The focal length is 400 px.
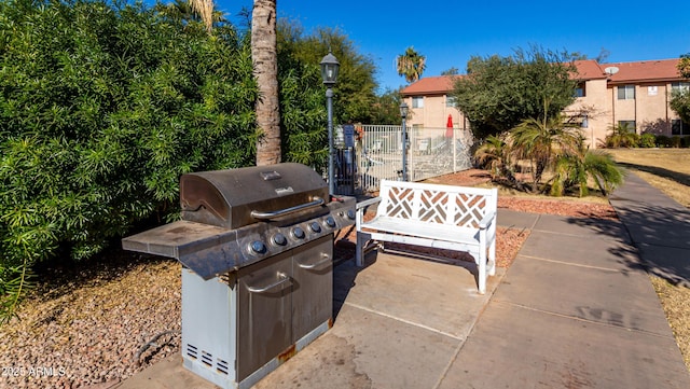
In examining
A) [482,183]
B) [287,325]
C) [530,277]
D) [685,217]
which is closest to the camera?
[287,325]

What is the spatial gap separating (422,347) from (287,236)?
4.87ft

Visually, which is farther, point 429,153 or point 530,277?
point 429,153

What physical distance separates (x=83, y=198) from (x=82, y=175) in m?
0.23

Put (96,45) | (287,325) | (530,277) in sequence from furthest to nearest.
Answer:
(530,277), (96,45), (287,325)

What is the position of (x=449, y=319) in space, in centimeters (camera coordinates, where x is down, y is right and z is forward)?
(119, 99, 380)

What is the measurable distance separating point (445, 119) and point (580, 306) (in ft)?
116

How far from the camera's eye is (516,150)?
11070 mm

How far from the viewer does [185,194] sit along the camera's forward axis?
2887 mm

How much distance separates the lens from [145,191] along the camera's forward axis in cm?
440

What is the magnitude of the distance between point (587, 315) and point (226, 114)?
4432 millimetres

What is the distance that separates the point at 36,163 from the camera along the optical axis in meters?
3.35

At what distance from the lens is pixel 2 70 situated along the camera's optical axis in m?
3.46

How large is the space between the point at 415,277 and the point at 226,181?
300cm

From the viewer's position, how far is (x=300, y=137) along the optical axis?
5.75 metres

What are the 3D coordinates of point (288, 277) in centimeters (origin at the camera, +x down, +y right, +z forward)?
(61, -42, 294)

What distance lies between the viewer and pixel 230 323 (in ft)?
8.55

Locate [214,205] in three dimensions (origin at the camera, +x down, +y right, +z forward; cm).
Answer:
(7, -88, 270)

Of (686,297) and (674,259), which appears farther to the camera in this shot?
(674,259)

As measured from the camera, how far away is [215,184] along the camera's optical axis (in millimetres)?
2645

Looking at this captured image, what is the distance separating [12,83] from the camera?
135 inches

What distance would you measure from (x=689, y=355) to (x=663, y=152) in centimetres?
3195

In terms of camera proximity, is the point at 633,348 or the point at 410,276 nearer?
the point at 633,348
